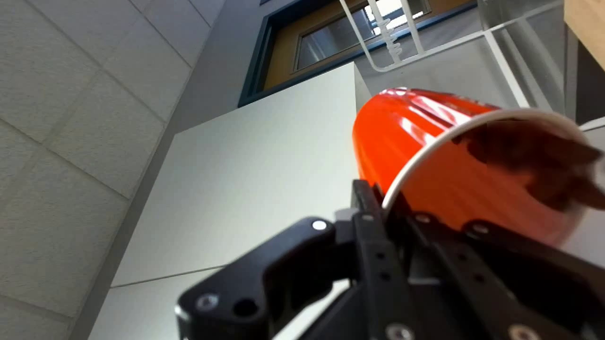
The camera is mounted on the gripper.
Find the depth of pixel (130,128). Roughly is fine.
159 cm
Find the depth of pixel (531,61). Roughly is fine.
101 cm
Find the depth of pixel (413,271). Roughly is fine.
13 cm
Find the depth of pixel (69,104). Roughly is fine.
135 cm
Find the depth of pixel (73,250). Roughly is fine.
125 cm
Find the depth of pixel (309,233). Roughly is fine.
11 cm
